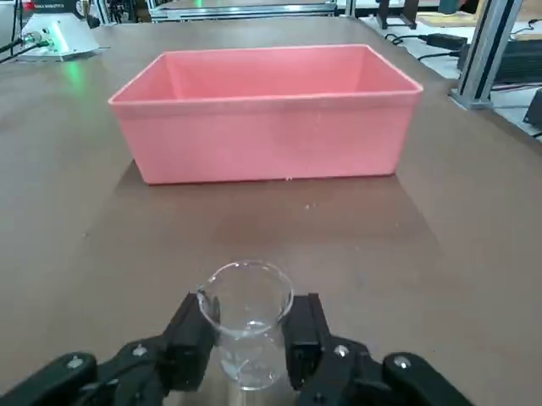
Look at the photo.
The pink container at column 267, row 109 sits 33 cm from the camera.
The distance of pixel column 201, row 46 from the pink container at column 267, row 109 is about 88 cm.
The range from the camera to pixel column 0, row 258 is 30 cm.
